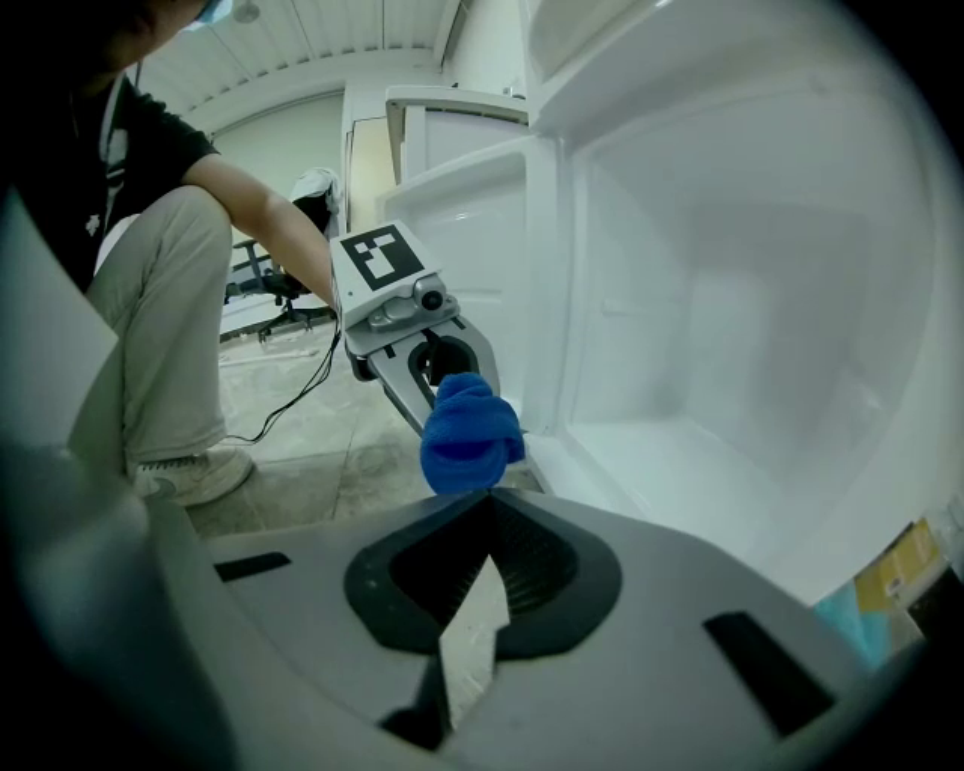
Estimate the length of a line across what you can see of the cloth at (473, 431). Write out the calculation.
True span ≈ 5.8 cm
Opposite edges: (421, 436), (520, 428)
Span in pixels = √((520 - 421)² + (436 - 428)²) = 99 px
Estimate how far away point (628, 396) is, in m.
0.258
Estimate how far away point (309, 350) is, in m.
0.984
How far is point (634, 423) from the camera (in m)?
0.262
